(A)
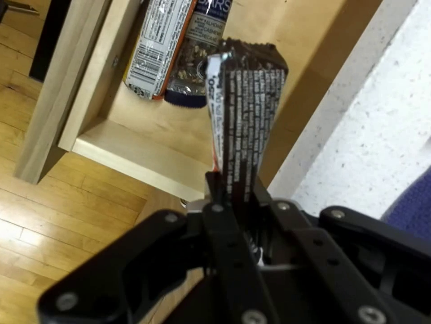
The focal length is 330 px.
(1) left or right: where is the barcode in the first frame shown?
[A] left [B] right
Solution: [A]
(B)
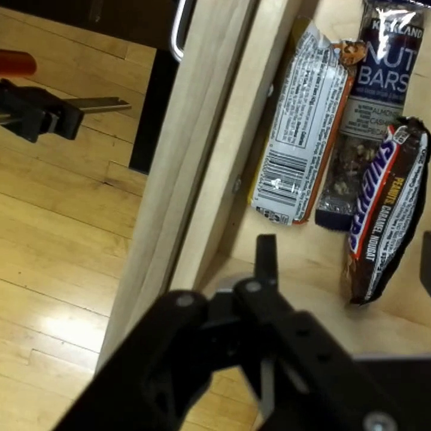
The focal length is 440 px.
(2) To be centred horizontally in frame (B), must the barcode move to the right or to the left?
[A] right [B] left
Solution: [B]
